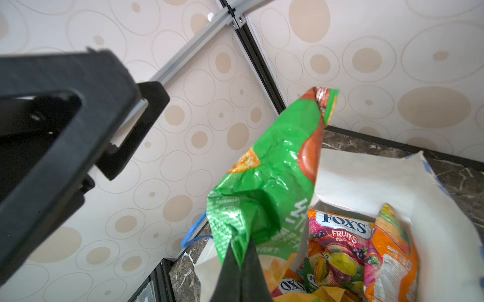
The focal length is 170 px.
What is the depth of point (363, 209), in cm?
32.3
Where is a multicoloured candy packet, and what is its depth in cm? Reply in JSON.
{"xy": [392, 258], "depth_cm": 23.7}
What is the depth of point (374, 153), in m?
0.451
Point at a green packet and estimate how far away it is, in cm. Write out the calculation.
Pixel: (258, 201)
Edge pixels: (228, 171), (312, 193)
Apparent size = sqrt((312 - 228)**2 + (193 - 171)**2) = 87 px
Real size ~ 4.7 cm
Distance = focal length * real size / apparent size = 170 * 4.7 / 87 = 9.2 cm
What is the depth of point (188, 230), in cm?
66.8
